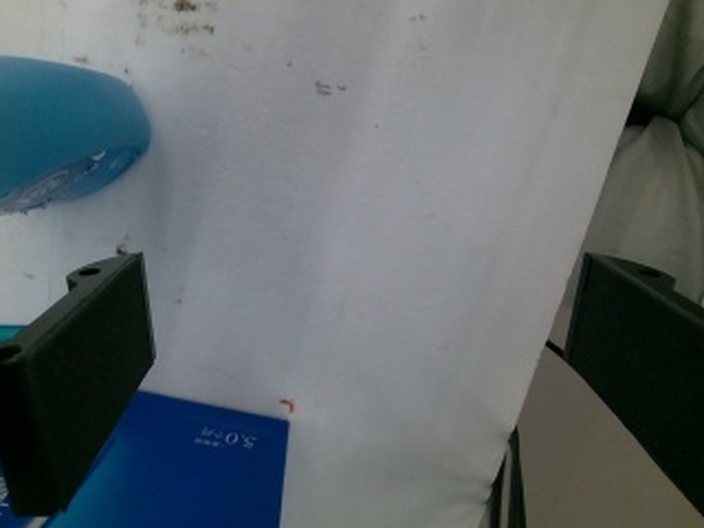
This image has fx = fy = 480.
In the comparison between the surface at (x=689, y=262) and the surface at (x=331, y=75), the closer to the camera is the surface at (x=331, y=75).
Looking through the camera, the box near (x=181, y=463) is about 9.3 inches away.
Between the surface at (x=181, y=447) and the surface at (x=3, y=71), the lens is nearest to the surface at (x=3, y=71).
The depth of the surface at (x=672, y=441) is 3.1 inches.
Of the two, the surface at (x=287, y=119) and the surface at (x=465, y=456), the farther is the surface at (x=465, y=456).
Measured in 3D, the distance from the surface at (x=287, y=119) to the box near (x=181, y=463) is 7.3 inches.
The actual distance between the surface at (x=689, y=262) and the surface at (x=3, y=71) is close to 18.5 inches.
